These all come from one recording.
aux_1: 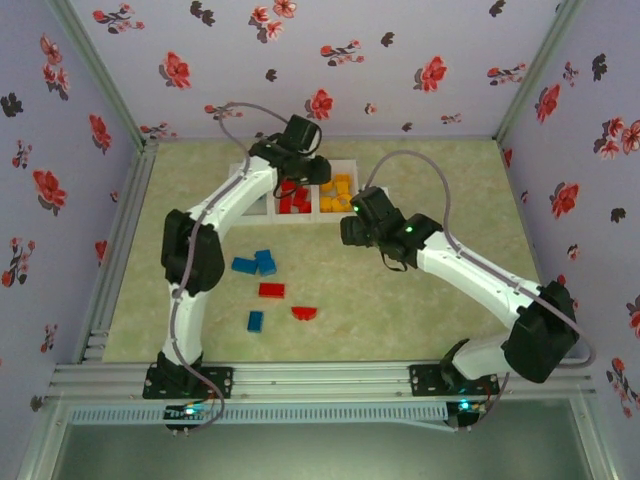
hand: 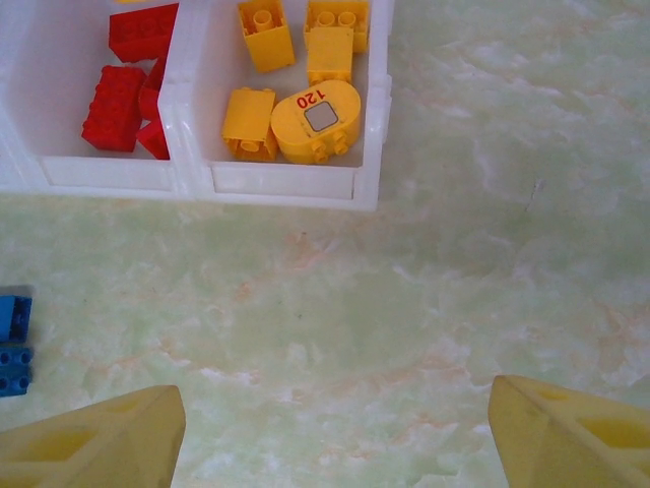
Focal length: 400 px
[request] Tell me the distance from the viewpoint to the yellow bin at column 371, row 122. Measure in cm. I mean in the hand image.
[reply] Around 22.0 cm
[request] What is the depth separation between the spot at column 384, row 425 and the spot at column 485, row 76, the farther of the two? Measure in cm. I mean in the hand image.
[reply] Around 5.7 cm
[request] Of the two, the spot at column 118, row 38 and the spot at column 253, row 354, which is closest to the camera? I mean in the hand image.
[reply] The spot at column 253, row 354
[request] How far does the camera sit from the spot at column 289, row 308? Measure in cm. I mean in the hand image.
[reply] Around 26.9 cm
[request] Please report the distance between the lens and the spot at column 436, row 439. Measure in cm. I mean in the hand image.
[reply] Around 24.0 cm
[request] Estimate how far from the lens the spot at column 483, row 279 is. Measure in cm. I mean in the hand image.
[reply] Around 26.2 cm
